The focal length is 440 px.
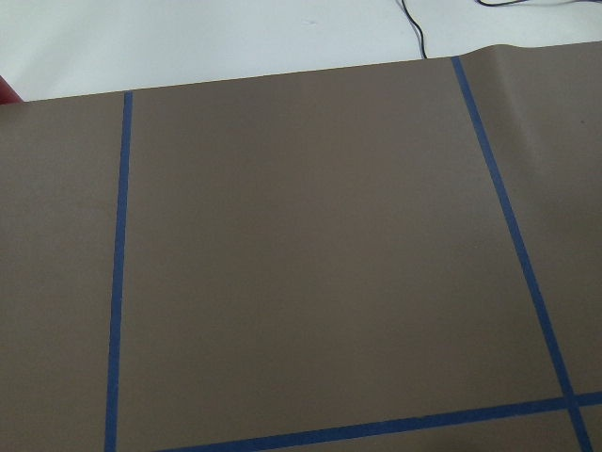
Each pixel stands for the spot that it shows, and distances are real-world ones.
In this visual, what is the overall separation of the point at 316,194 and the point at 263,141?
89 millimetres

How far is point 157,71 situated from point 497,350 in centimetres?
59.7

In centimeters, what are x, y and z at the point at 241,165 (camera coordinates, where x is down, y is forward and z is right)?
(-7.0, 48.1, -6.6)

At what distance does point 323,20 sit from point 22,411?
0.659 m

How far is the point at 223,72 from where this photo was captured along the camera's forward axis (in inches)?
26.28

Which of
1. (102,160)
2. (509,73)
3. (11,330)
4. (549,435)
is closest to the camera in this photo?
(549,435)

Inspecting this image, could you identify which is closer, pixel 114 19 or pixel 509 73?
pixel 509 73

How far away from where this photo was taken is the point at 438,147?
0.486 metres

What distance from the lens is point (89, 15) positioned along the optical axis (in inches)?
28.33

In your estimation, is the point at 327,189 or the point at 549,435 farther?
the point at 327,189

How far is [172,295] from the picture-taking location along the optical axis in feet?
1.392

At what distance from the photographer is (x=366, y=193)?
464mm

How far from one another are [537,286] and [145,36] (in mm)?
661

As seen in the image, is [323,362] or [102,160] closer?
[323,362]

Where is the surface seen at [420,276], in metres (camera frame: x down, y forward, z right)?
(0.047, 0.427, 0.116)

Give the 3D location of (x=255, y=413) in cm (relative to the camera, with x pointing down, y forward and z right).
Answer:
(16.1, 38.0, -4.0)

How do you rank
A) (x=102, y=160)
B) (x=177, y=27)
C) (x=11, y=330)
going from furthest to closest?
(x=177, y=27) → (x=102, y=160) → (x=11, y=330)

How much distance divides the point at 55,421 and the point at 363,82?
0.471m

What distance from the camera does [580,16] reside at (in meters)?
0.708

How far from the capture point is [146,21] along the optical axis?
2.336 ft

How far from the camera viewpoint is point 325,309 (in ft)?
1.364

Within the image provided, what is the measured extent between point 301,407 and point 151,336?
0.500 ft

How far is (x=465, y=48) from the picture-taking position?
68.3 centimetres
